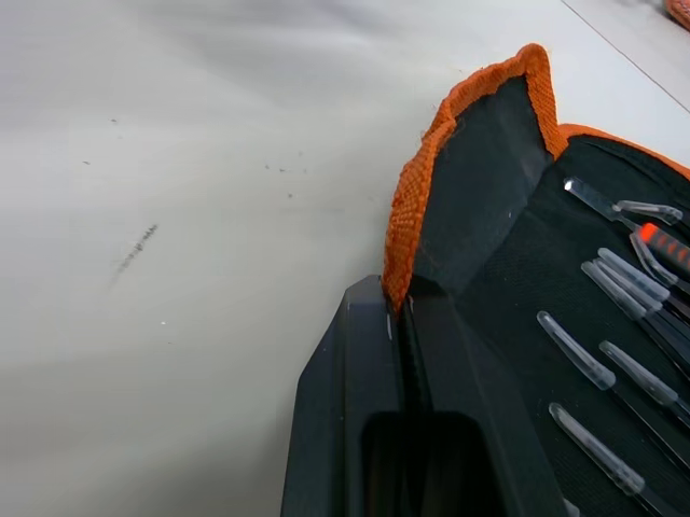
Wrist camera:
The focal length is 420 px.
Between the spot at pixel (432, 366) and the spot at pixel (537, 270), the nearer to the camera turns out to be the spot at pixel (432, 366).
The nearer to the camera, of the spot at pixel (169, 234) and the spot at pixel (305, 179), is the spot at pixel (169, 234).
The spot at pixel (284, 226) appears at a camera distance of 124 mm.
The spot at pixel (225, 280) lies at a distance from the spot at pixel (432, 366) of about 66 mm.
